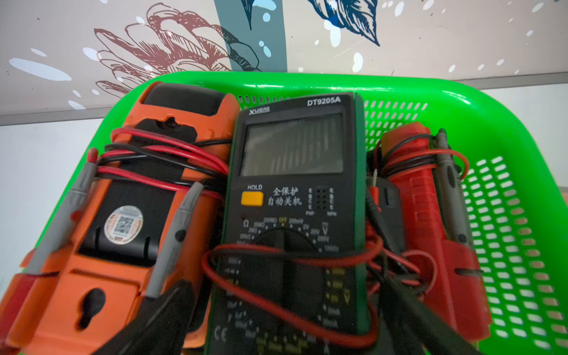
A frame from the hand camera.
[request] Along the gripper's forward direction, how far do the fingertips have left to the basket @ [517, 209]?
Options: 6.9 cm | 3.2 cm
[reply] 6.9 cm
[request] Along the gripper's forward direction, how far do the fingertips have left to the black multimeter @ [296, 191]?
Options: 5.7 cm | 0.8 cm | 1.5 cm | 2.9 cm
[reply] 2.9 cm
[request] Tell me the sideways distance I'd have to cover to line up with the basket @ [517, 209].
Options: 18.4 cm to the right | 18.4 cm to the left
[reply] 18.4 cm to the right
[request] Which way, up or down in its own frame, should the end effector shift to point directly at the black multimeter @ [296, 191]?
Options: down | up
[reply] up
